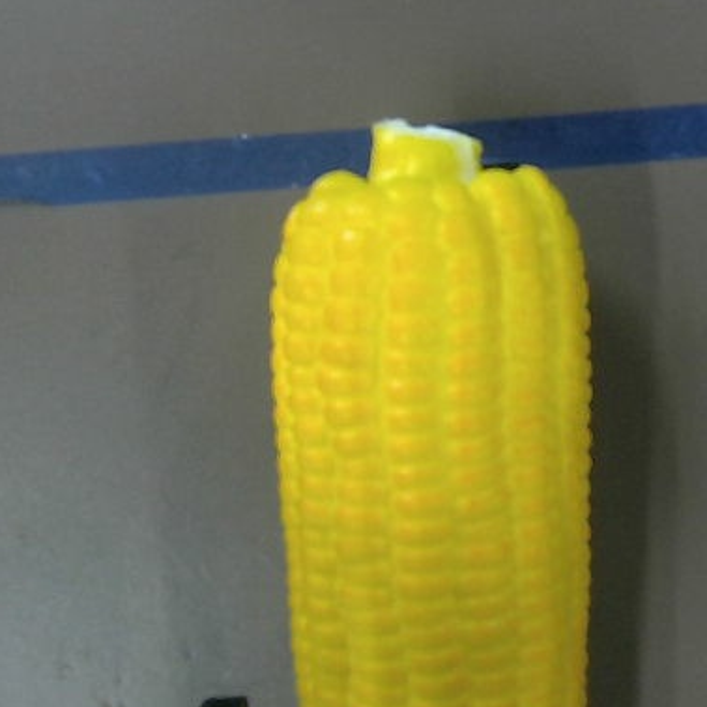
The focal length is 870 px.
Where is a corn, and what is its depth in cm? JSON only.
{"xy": [431, 365], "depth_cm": 11.9}
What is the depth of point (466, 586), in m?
0.13
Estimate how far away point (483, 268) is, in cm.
11.9
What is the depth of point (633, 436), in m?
0.17
